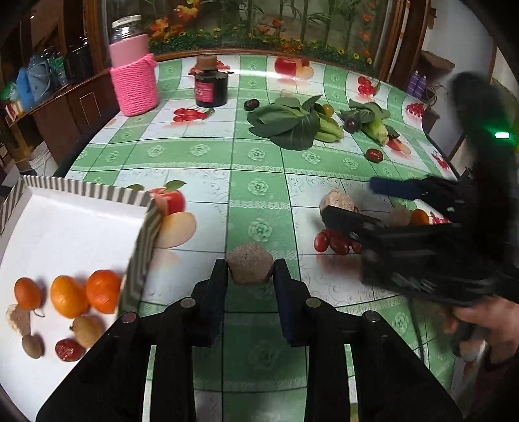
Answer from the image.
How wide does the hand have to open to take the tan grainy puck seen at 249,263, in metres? 0.026
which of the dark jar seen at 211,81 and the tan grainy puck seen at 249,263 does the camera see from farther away dark jar
